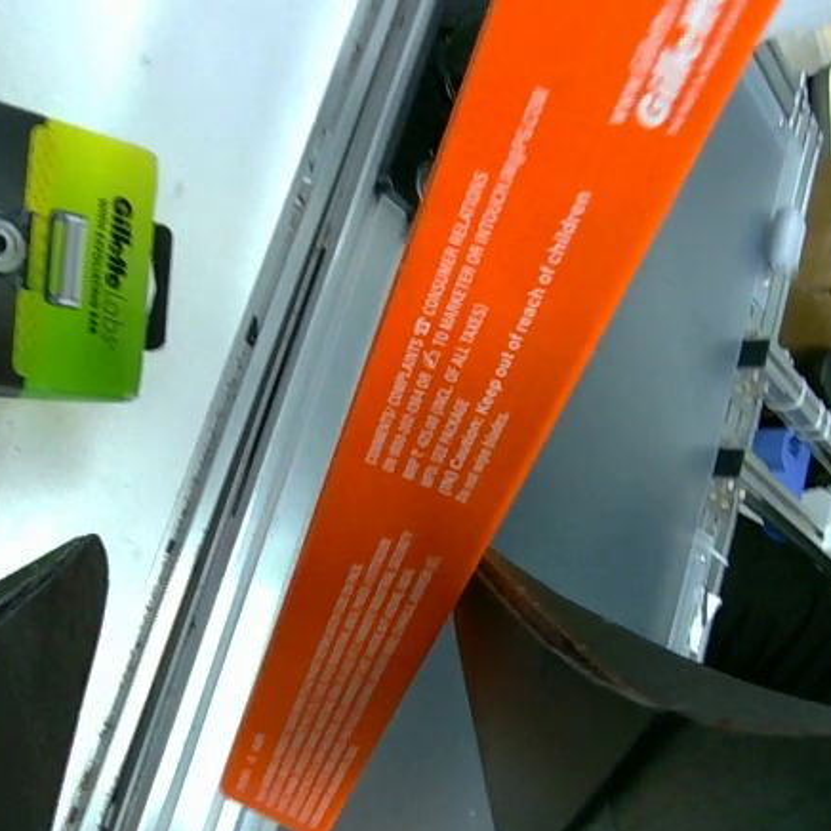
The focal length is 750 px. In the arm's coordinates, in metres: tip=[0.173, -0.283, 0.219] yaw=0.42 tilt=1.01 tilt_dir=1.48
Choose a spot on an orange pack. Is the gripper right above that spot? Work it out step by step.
Orange pack: pixel (587, 109)
Spot straight below the gripper: (281, 552)
Offset right in the picture: about -0.014 m, ignoring height (the point only appears right of the landing spot because of the viewpoint)
Offset up in the picture: about 0.059 m
Picture right, in the arm's axes = (cos(yaw), sin(yaw)) = (cos(0.42), sin(0.42)) = (0.913, 0.408)
Picture up, in the arm's axes = (-sin(yaw), cos(yaw)) = (-0.408, 0.913)
Move = offset right * picture right + offset up * picture up = -0.014 * (0.913, 0.408) + 0.059 * (-0.408, 0.913) = (-0.037, 0.048) m
Target = tip + move = (0.173, -0.283) + (-0.037, 0.048) = (0.136, -0.235) m
Length of the move = sqrt((-0.037)^2 + 0.048^2) = 0.061 m
Lined up (within 0.02 m)? 0.061 >= 0.02, so no
